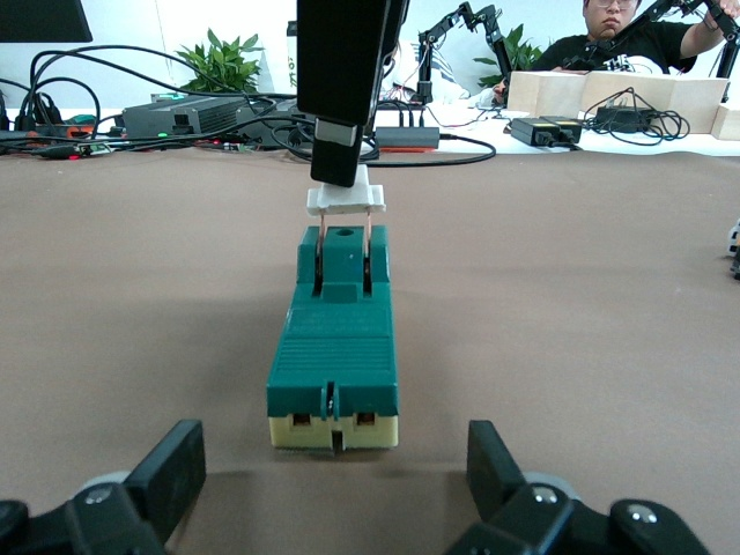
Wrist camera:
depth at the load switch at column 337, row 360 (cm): 15.4
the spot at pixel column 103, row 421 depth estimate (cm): 16.7
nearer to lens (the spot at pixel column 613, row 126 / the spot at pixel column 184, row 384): spot at pixel column 184, row 384
